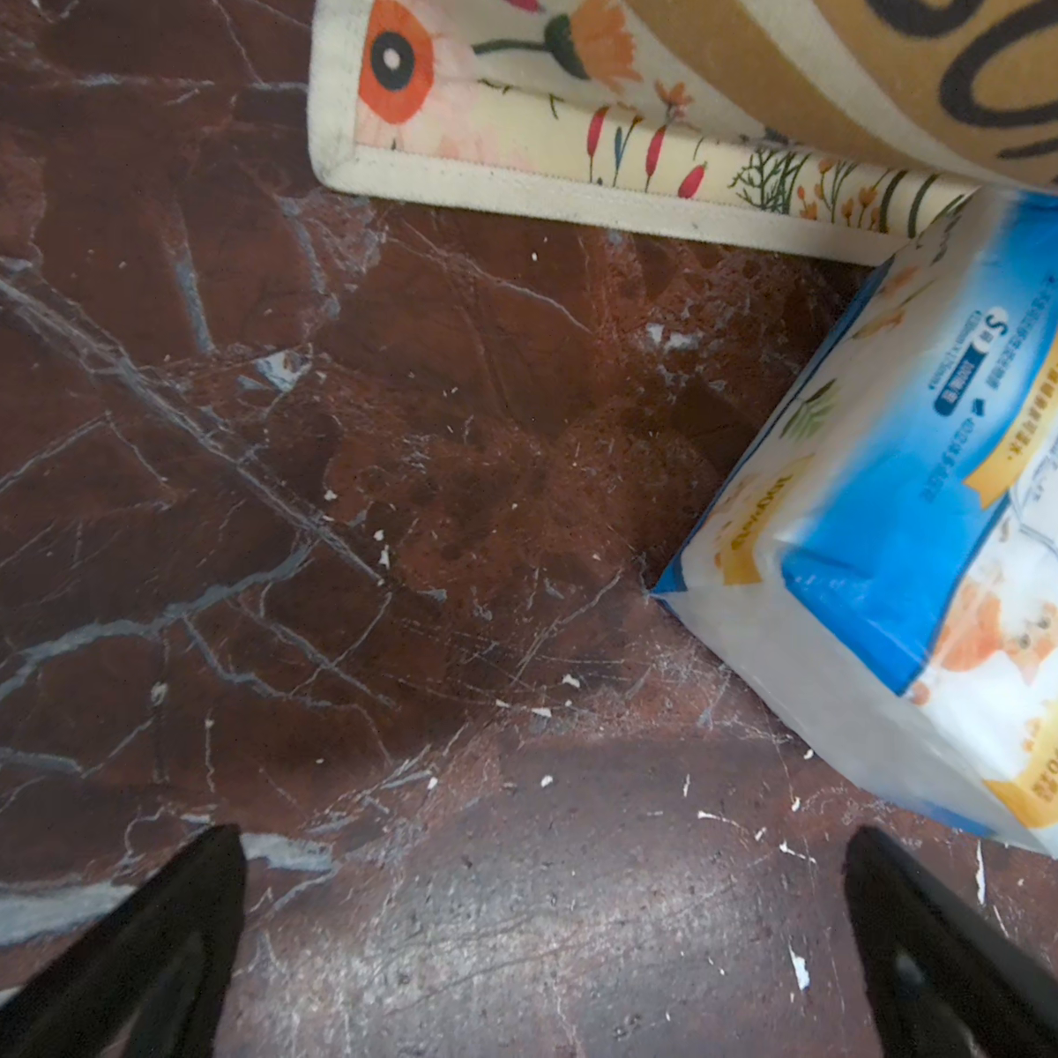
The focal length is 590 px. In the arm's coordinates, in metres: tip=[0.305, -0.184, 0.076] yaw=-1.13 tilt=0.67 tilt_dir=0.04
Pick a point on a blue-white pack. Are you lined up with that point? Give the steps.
Blue-white pack: pixel (989, 547)
Spot straight below the gripper: (478, 764)
Gap right in the picture ≈ 0.090 m
Gap up in the picture ≈ 0.048 m
Picture right, in the arm's axes = (cos(yaw), sin(yaw)) = (cos(-1.13), sin(-1.13)) = (0.427, -0.904)
Picture up, in the arm's axes = (-sin(yaw), cos(yaw)) = (0.904, 0.427)
Move = gap right × picture right + gap up × picture up = 0.090 × (0.427, -0.904) + 0.048 × (0.904, 0.427) = (0.082, -0.061) m
Target = tip + move = (0.305, -0.184) + (0.082, -0.061) = (0.387, -0.245) m
Distance to move = √(0.082² + (-0.061)²) = 0.102 m
Lined up (within 0.02 m)? 0.102 ≥ 0.02, so no
